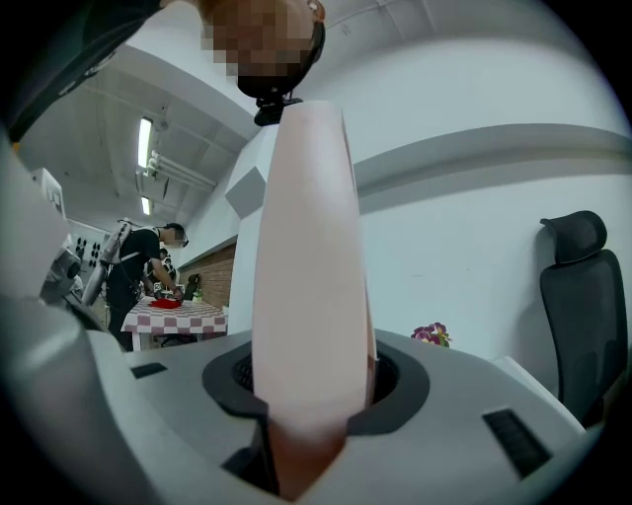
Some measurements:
Q: Which is closer: the spot at (231, 164), the spot at (198, 213)?
A: The spot at (231, 164).
Q: So how far away from us is the spot at (265, 171) in this picture?
A: Approx. 74.3 cm.
Q: The spot at (244, 297) and the spot at (434, 222): distance?
A: Approx. 93.5 cm.
Q: Tell me how far into the scene the spot at (302, 262) sits, measured from the camera.
A: Approx. 6.4 cm.
Q: How far is the spot at (404, 169) beyond the spot at (434, 222) as seen from the camera?
A: Approx. 7.7 cm.
Q: From the camera, how far is the spot at (244, 297)?
A: Approx. 74.3 cm.
Q: Give the 3D distance separating the spot at (198, 213) and the spot at (265, 171).
A: Approx. 333.5 cm.
Q: Measure the straight-line distance from the spot at (302, 262) to the spot at (404, 169).
A: Approx. 70.1 cm.
